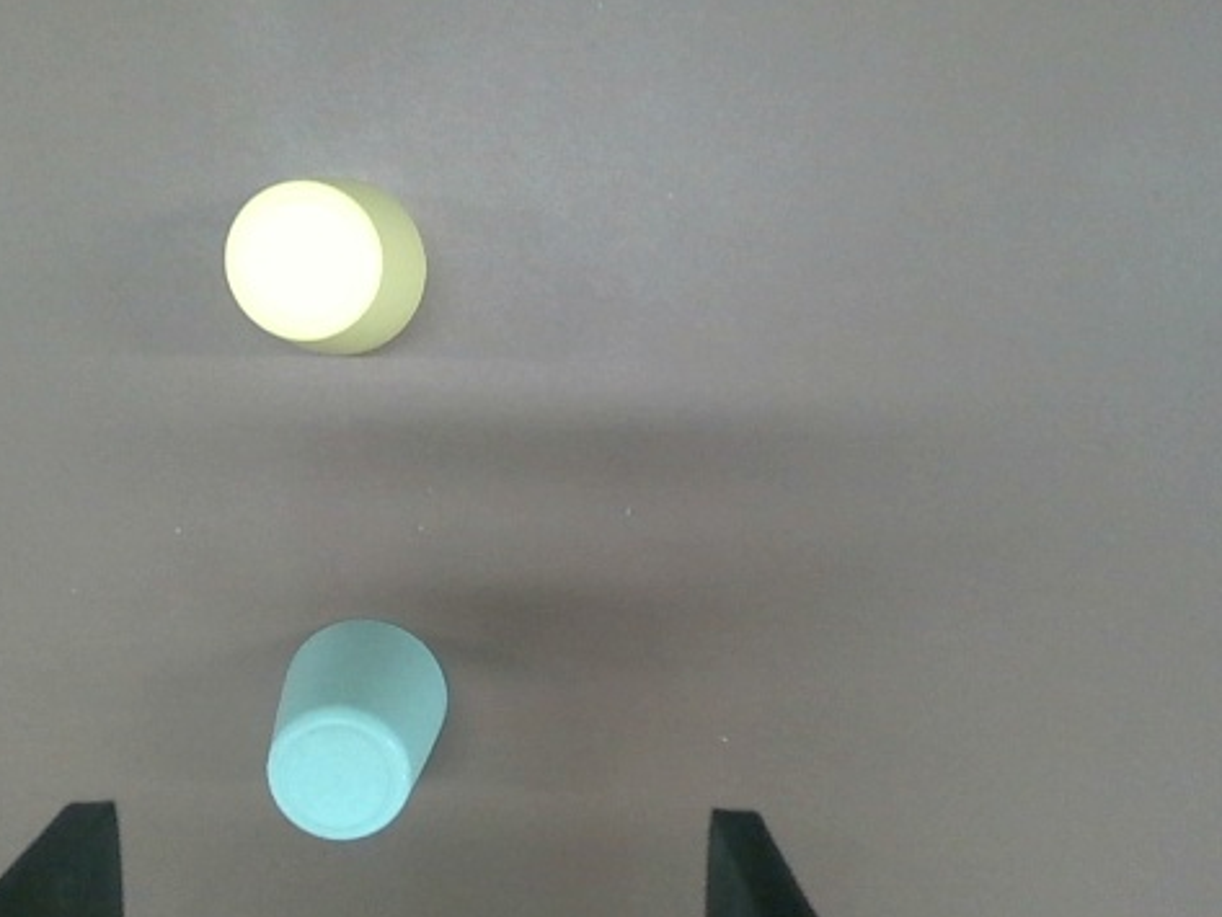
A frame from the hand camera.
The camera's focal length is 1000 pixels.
Q1. How wide is the light blue cup, for grasping purposes? Answer in mm. A rough figure will do.
A1. 63

Q2. How far away from the viewer does the light blue cup sit? Answer in mm. A rough figure will do.
A2. 397

Q3. What does the light blue cup measure lengthwise? Answer in mm. A rough figure will do.
A3. 98

